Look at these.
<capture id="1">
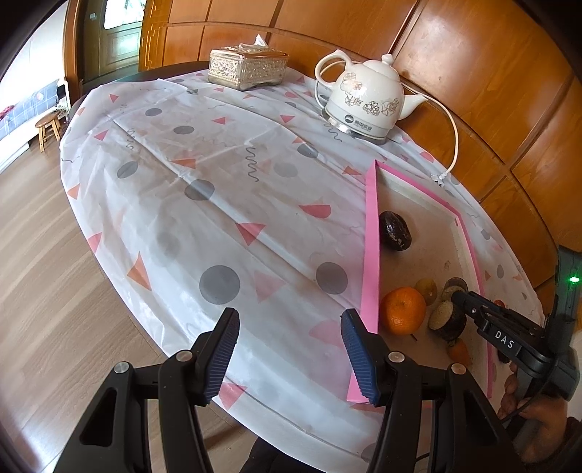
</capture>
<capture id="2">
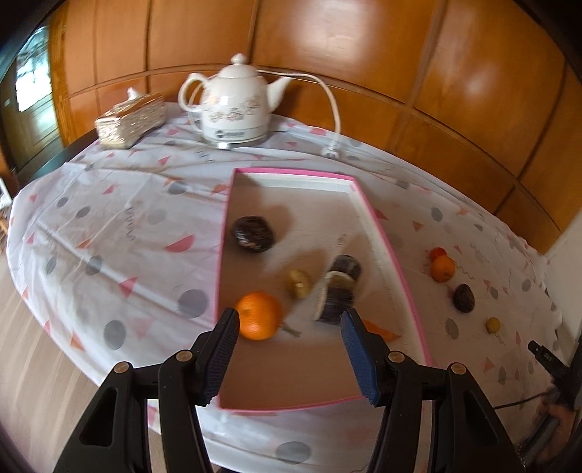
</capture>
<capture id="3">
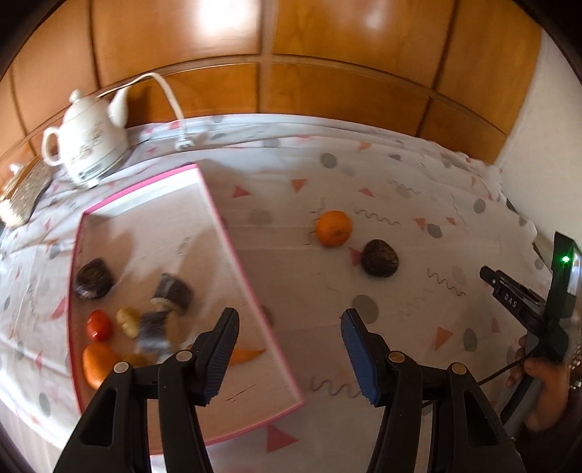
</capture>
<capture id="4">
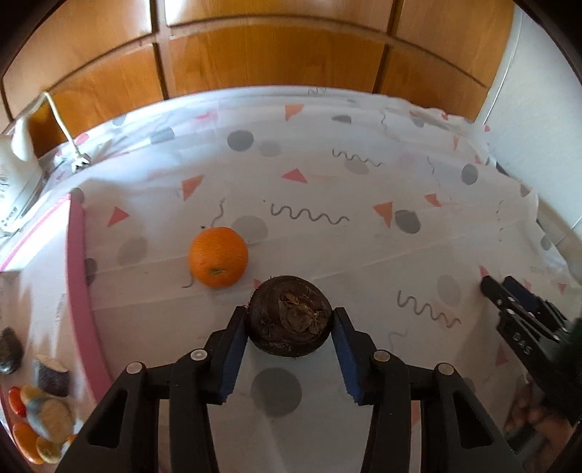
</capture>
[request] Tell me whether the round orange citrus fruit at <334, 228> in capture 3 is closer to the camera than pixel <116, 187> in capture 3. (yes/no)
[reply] Yes.
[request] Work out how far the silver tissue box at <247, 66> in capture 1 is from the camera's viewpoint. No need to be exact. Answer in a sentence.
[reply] From the lens, the silver tissue box at <247, 66> in capture 1 is about 34 cm away.
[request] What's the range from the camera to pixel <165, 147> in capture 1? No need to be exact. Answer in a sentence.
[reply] Seen from the camera, pixel <165, 147> in capture 1 lies at a depth of 23 cm.
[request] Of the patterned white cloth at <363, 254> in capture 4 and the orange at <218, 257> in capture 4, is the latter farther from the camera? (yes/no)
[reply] No.
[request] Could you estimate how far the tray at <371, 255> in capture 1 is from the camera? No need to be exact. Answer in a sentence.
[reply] Along the camera's viewing axis, the tray at <371, 255> in capture 1 is 19 cm out.
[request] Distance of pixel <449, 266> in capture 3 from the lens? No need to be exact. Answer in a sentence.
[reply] The image puts pixel <449, 266> in capture 3 at a depth of 25 cm.
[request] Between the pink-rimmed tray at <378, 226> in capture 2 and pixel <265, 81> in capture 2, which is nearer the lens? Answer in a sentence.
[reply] Between pixel <265, 81> in capture 2 and the pink-rimmed tray at <378, 226> in capture 2, the one more in the foreground is the pink-rimmed tray at <378, 226> in capture 2.
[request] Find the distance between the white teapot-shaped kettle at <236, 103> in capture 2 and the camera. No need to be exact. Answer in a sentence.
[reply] The distance from the camera to the white teapot-shaped kettle at <236, 103> in capture 2 comes out to 33 cm.
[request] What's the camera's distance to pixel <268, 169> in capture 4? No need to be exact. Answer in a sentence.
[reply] The image puts pixel <268, 169> in capture 4 at a depth of 22 cm.
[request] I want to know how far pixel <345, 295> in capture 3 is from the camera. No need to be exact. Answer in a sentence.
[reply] Pixel <345, 295> in capture 3 lies at roughly 21 cm from the camera.
